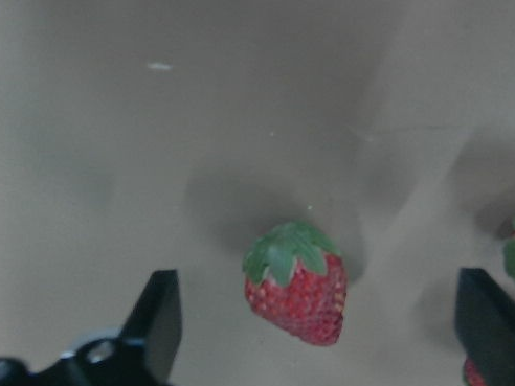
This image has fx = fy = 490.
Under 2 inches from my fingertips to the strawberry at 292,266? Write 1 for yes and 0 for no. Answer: 1
